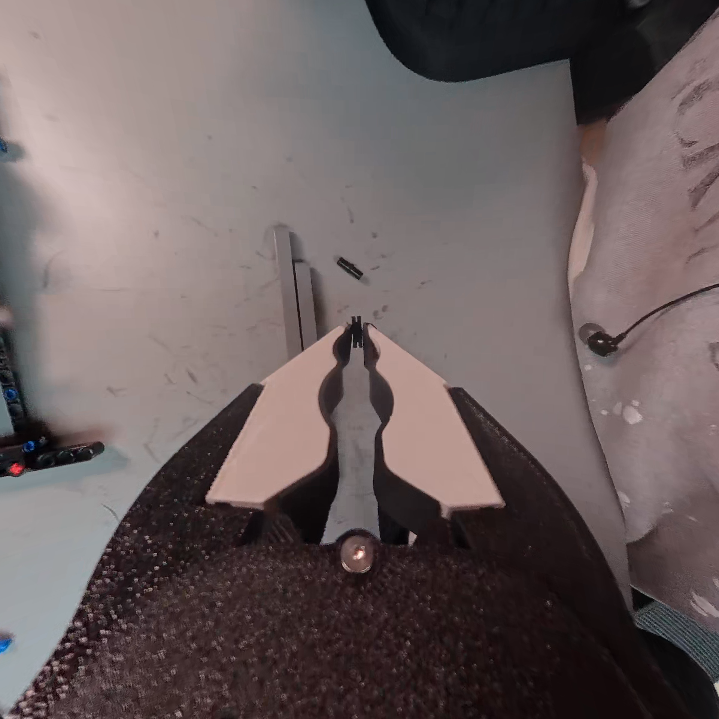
For this image, is the spot at pixel (261, 487) less than 5 cm away from the camera? Yes or no? Answer: no
Give me the depth of the spot at pixel (573, 461). In cm, please. Answer: 19.9 cm
distance from camera to the spot at pixel (155, 54), in cm? Answer: 16.2 cm
